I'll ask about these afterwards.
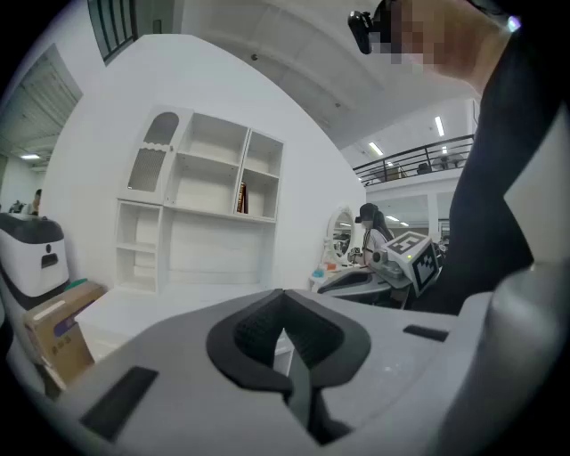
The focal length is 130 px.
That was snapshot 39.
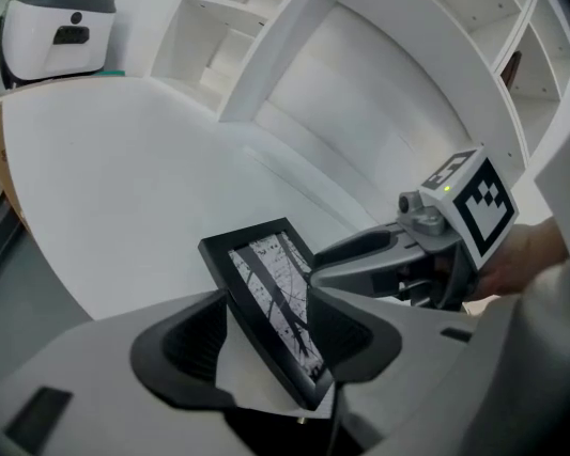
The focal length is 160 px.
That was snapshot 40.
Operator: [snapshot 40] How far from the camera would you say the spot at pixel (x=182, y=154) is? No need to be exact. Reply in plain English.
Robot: Close to 18 centimeters.
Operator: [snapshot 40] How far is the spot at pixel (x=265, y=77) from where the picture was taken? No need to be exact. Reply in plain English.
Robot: Maybe 32 centimeters.
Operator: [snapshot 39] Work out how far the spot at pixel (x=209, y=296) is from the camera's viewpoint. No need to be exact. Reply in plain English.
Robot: That's 71 centimeters.
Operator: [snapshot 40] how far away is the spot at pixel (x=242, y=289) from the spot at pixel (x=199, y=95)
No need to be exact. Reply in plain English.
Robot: Around 49 centimeters.
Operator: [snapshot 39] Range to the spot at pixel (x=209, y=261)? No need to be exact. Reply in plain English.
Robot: I'd estimate 91 centimeters.
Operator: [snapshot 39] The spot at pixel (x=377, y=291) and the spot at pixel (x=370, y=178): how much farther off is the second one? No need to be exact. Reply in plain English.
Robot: Something like 378 centimeters.
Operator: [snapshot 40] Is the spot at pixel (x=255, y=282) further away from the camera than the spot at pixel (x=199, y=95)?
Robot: nope
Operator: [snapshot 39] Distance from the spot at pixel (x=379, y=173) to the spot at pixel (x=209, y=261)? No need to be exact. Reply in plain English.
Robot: Straight line: 487 centimeters.
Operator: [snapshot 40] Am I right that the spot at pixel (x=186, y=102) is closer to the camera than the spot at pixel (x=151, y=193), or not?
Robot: nope
